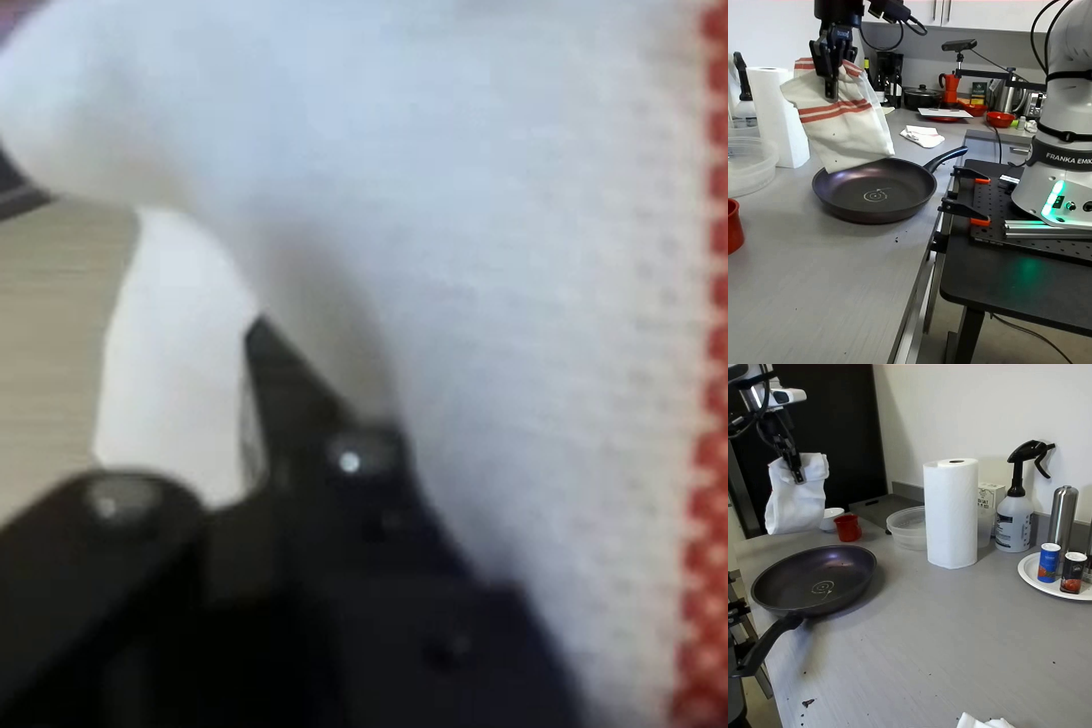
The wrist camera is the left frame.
What distance separates the spot at (x=51, y=305) from the towel seen at (x=491, y=126)?
Answer:
Around 14.8 in.
Between the spot at (x=616, y=81) and the spot at (x=53, y=241), which is further from where the shot was taken?
Answer:
The spot at (x=53, y=241).
If you stretched a string from the spot at (x=227, y=184) straight to the spot at (x=616, y=81), how long would it be?
Answer:
Around 1.4 in.
What's the camera depth reading for the towel seen at (x=491, y=126)?
Answer:
Around 4.3 in.
Depth of the spot at (x=658, y=354) from the viewer?
Answer:
Around 4.3 in.
How far is the spot at (x=227, y=184) from me, looking through this camera?
Answer:
Around 5.1 in.
Find the distance between the spot at (x=486, y=451) and the camera.
Answer:
Around 4.5 in.
